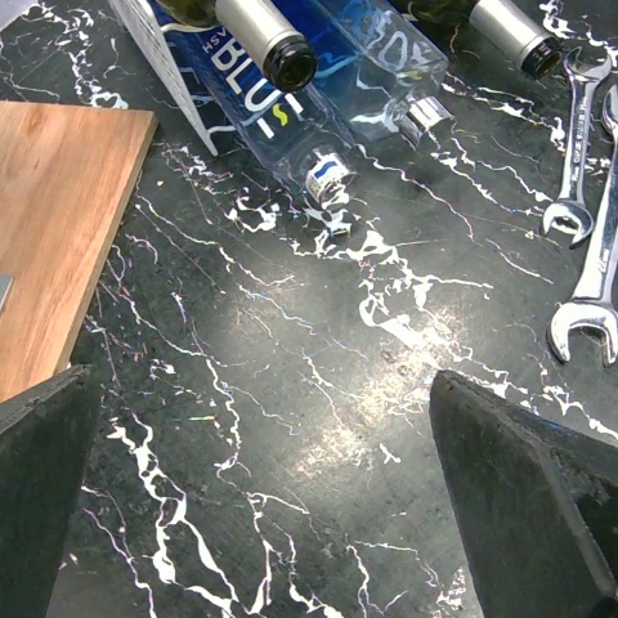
**Held up as a printed transparency and seen from its printed side, which side of the small labelled bottle at (276, 45) would the blue bottle at (383, 67) be on, left or right?**
right

**Moving from the small labelled bottle at (276, 45) to the blue bottle at (383, 67), does the horizontal pixel coordinate increase?**
yes

